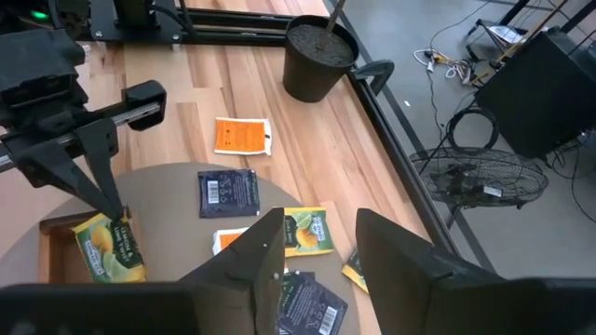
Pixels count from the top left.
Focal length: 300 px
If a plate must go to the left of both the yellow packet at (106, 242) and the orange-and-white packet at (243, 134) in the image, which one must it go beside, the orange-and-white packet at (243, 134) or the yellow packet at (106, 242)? the yellow packet
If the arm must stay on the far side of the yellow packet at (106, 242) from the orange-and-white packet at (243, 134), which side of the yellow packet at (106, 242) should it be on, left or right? left
